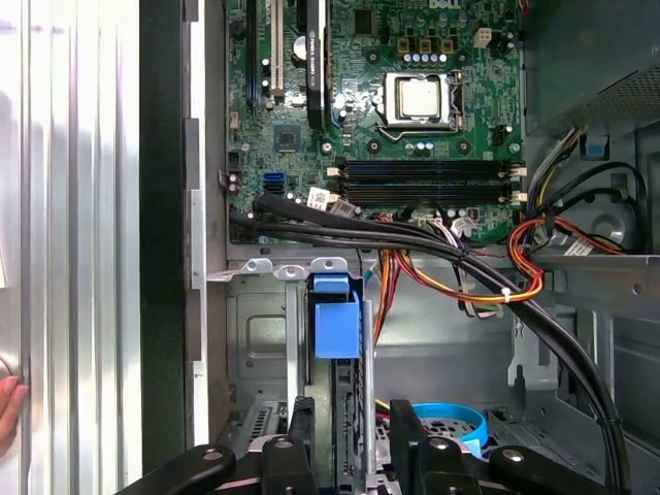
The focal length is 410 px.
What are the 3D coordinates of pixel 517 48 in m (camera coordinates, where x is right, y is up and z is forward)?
(0.160, 0.174, 0.345)

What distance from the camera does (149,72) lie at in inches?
6.85

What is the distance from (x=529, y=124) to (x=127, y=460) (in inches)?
17.65

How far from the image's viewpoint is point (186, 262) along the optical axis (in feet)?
0.580

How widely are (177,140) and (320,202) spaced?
4.33 inches

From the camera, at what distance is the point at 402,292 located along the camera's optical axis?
353 millimetres

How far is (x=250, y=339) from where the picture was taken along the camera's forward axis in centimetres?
34.4

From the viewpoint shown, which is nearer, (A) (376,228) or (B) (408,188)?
(A) (376,228)

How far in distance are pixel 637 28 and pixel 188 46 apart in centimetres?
24.4

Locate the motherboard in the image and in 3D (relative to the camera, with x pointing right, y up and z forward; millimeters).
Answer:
(413, 104), at (68, 122, 334)

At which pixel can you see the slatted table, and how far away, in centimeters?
(84, 205), 34.4 centimeters

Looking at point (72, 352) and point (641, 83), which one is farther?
point (72, 352)

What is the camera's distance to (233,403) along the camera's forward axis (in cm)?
34.2

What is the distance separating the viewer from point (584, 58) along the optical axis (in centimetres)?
27.4

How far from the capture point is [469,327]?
1.164ft

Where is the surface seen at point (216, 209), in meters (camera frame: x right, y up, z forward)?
(-0.085, 0.032, 0.302)

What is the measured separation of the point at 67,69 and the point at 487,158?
1.197ft

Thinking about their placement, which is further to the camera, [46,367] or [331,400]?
[46,367]

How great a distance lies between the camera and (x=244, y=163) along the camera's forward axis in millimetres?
333

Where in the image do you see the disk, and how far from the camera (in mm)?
(347, 386), 197 mm
